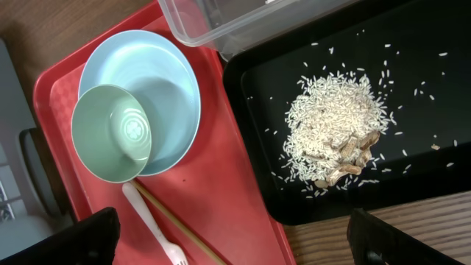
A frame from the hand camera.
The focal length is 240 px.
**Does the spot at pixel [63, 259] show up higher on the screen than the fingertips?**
no

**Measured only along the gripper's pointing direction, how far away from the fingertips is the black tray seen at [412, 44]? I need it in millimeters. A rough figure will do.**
approximately 175mm

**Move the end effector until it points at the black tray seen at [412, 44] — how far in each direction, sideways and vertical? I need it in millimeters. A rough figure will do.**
right 174mm, then up 53mm

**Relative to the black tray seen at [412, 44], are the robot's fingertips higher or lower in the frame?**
lower

